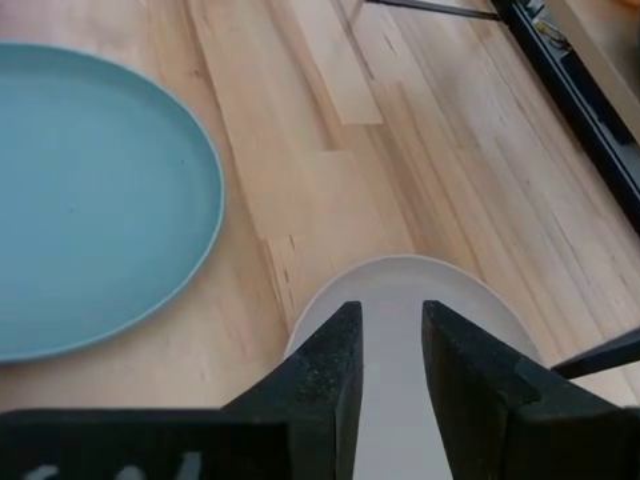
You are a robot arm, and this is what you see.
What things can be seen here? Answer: Two plates, a wooden surface, black gripper fingers, dark equipment
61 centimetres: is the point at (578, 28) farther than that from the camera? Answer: nope
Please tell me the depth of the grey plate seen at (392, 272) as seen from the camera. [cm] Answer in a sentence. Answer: Relative to the camera, the grey plate seen at (392, 272) sits at a depth of 29.8 centimetres.
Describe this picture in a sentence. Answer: A black gripper is held over a pale round plate on a light wooden surface, with a larger blue plate to the left and some dark equipment at the upper right.
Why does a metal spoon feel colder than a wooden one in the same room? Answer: Metal conducts heat away from your hand faster than wood does.
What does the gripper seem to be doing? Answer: It may be reaching for the plate below it or about to place something there.
